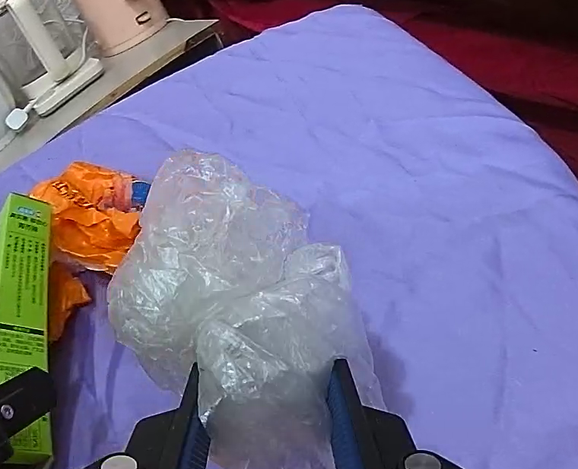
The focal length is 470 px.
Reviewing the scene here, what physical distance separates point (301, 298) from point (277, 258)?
14 mm

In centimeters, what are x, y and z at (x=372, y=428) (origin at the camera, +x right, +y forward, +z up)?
(1.7, 8.6, -3.8)

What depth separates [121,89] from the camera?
645 millimetres

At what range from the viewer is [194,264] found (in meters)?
0.117

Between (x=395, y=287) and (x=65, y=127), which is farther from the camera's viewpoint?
(x=65, y=127)

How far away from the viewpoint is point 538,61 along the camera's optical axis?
42.8cm

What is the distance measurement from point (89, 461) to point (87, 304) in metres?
0.101

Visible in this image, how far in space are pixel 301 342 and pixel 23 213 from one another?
20.5 cm

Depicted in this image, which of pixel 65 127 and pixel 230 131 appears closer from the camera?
pixel 230 131

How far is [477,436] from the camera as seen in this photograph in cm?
14.3

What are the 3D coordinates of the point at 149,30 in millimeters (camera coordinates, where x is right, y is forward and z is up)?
(-250, 781, 376)

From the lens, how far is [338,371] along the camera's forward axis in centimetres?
10.5

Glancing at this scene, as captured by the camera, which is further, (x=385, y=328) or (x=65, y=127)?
(x=65, y=127)

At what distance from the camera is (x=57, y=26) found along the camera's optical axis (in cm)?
73.0

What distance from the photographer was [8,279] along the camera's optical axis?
0.690ft

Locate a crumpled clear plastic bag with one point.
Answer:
(222, 268)

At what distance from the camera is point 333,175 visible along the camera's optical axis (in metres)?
0.266

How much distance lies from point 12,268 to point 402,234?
198 millimetres
